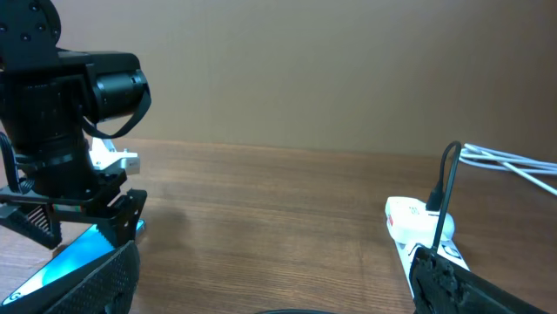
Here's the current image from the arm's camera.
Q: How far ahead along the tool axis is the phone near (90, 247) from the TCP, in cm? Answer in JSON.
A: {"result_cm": 19}
